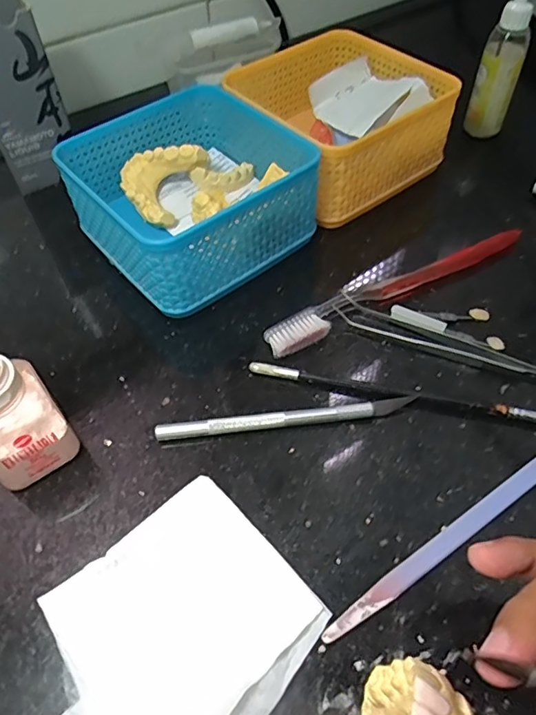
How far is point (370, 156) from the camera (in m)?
0.37
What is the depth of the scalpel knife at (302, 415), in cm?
27.9
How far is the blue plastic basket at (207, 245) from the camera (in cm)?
35.2
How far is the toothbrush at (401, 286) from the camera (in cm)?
33.0
